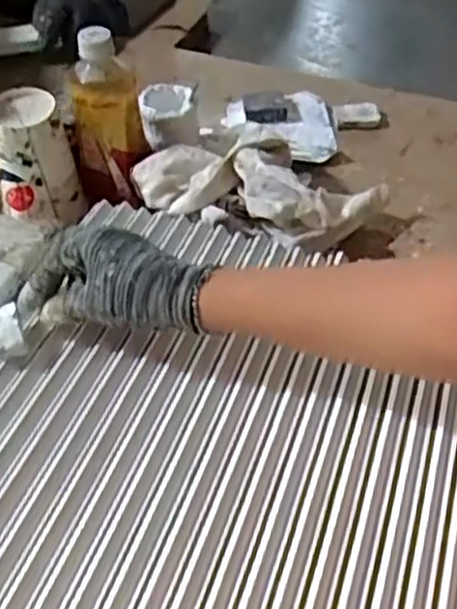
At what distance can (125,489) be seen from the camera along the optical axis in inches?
21.92

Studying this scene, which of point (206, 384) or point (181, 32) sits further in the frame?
point (181, 32)

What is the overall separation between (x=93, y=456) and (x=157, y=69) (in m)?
0.585

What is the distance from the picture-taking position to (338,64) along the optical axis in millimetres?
2478

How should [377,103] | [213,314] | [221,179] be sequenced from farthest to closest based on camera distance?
[377,103], [221,179], [213,314]

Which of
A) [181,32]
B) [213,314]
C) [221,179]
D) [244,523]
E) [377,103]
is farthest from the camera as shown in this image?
[181,32]

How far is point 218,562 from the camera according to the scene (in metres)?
0.544

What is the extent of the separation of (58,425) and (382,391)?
242mm

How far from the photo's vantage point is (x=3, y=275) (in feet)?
2.029

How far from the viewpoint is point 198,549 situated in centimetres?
54.9

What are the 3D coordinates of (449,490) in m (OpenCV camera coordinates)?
(0.158, 0.133, 0.522)

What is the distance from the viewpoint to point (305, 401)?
0.543 meters

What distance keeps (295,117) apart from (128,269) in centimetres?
43.2

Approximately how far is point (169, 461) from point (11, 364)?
14.0 cm

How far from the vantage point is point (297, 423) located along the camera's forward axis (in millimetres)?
547

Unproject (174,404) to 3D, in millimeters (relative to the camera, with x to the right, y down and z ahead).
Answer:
(-41, 76, 566)

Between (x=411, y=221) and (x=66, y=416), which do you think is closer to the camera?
(x=66, y=416)

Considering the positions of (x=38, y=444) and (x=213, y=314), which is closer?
(x=213, y=314)

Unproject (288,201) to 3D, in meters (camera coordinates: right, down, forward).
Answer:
(0.055, -0.095, 0.663)

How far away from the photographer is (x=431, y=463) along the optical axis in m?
0.526

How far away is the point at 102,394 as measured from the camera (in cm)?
57.1

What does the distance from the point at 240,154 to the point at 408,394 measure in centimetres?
28.9

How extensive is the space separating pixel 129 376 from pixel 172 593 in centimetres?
15.6
